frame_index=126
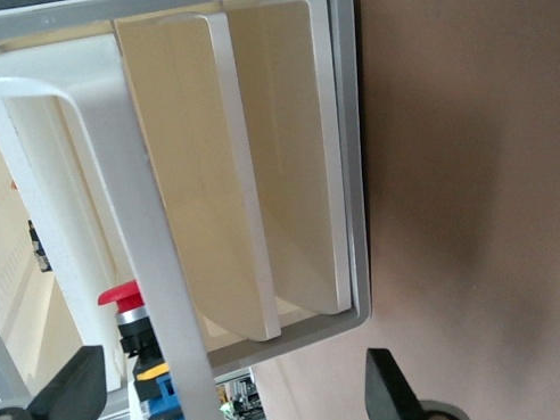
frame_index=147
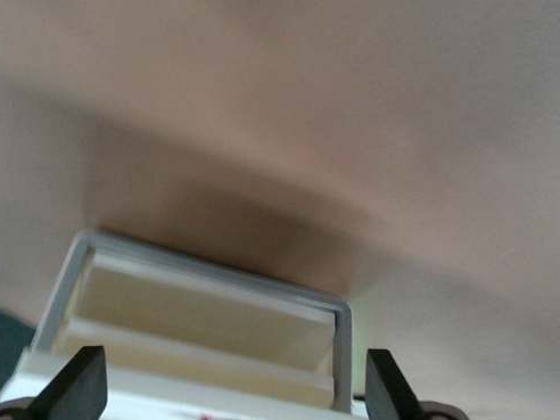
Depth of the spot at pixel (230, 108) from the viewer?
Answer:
approx. 26.0 cm
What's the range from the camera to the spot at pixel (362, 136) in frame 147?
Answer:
approx. 26.4 cm
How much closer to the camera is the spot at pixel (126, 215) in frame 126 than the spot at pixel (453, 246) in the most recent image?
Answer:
21.8 cm
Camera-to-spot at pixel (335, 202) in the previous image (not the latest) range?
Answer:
approx. 34.0 cm
